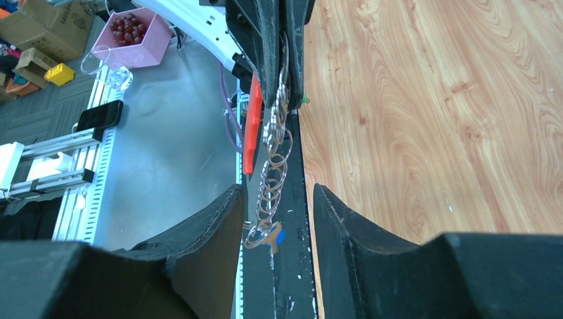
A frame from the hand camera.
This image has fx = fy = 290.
From where this photo was taken, how far away is the spot at pixel (92, 97)?
Approximately 80 cm

Pick the nearer of the spot at pixel (159, 199) and the spot at pixel (24, 26).
The spot at pixel (159, 199)

Could you tell me how far apart the spot at pixel (330, 150) and the spot at pixel (494, 129) really are?
Approximately 25 cm

